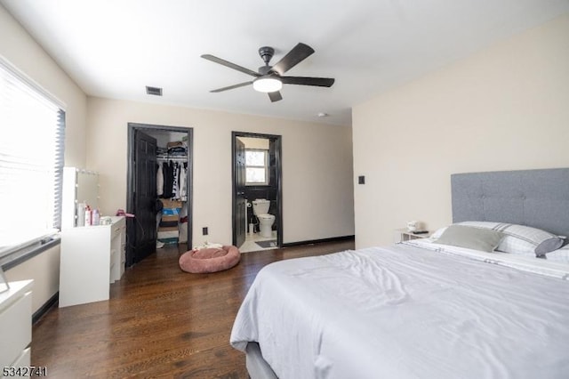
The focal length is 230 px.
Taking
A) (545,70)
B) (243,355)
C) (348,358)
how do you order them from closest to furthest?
(348,358) < (243,355) < (545,70)

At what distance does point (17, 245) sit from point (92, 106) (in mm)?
2246

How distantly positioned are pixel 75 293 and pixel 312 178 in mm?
3692

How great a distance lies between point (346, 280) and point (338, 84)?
2535mm

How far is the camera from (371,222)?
3.45 m

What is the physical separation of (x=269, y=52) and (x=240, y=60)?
40cm

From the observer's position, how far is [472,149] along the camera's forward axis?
2.29 metres

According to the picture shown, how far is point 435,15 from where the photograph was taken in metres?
1.75

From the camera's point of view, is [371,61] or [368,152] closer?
[371,61]

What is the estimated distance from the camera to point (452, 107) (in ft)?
7.99

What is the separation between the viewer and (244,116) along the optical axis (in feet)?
13.2

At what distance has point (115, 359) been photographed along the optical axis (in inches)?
59.1

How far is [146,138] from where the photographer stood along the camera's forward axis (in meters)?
3.76

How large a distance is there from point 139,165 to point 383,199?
3.68m

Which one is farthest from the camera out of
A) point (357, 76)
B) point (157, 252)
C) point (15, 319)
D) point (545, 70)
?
point (157, 252)

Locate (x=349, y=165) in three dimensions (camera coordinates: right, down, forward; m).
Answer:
(1.40, -0.51, 4.93)

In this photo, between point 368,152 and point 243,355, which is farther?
point 368,152

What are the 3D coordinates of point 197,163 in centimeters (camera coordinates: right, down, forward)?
(-140, -42, 371)

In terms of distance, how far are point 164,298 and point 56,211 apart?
4.81ft

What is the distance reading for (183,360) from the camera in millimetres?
1489

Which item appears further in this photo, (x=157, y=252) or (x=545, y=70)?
(x=157, y=252)

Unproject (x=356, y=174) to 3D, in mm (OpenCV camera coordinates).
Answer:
(1176, -241, 3770)

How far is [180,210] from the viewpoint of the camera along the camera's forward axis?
4625 millimetres
